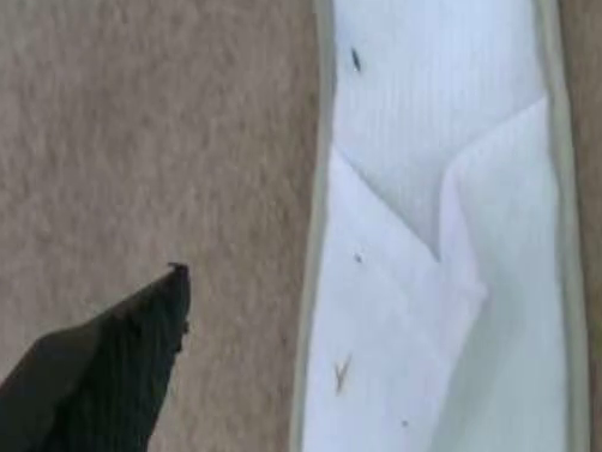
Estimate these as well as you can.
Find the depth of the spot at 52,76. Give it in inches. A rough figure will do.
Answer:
11 in.
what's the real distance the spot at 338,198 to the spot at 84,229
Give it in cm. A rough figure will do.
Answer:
13 cm.
